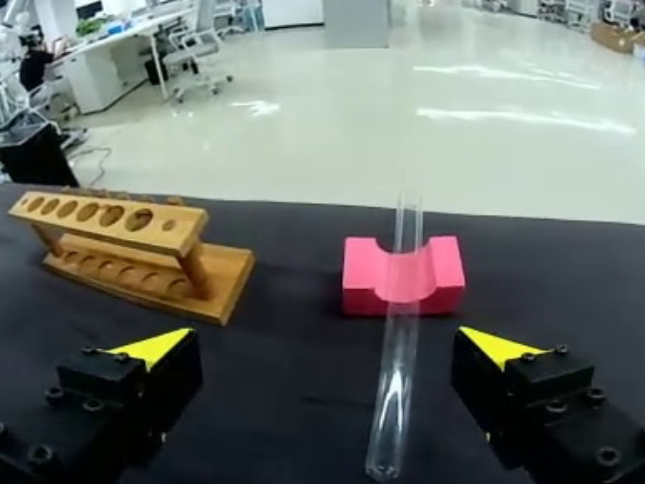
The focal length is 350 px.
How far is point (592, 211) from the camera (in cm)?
145.7
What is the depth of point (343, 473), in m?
0.158
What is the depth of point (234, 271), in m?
0.266
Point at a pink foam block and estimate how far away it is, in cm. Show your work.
Position in the image: (426, 276)
Edge pixels: (343, 276), (463, 276)
Size in the image = 463 - 343 = 120 px
Real size: about 7.9 cm
Distance = focal length * real size / size in the image = 350 * 7.9 / 120 = 23.0 cm
